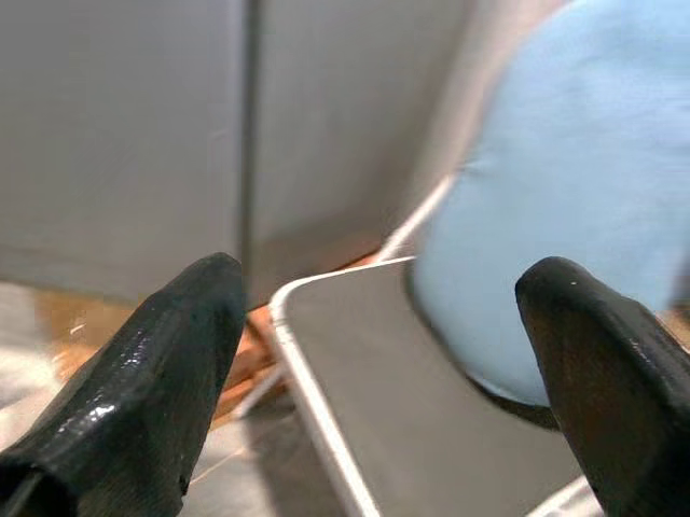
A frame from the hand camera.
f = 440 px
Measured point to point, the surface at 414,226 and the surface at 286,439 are 49.8 cm apart.
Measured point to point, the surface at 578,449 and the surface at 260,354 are 79.7 cm apart.
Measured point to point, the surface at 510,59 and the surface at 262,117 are 30.6 cm apart.
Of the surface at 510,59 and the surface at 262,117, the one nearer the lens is the surface at 510,59.
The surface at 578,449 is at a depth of 8.1 cm.
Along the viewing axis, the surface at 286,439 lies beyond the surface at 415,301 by 25.7 cm.
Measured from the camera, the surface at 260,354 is 83.4 cm away.
